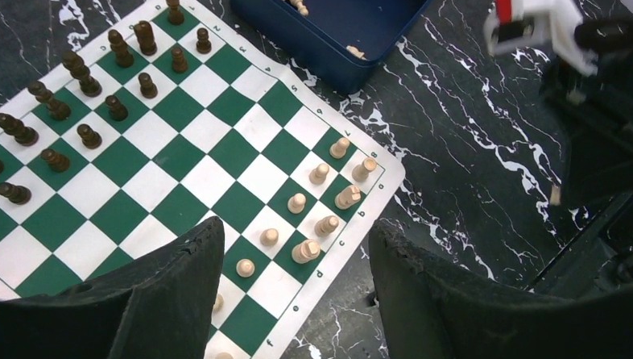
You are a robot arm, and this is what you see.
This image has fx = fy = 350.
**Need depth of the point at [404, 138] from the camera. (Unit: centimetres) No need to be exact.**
39

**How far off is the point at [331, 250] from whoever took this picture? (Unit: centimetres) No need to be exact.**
33

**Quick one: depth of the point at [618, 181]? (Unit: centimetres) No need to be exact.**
26

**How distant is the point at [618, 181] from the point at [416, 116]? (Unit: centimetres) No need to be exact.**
19

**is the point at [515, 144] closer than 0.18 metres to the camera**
no

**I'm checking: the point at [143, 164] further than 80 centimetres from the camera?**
no

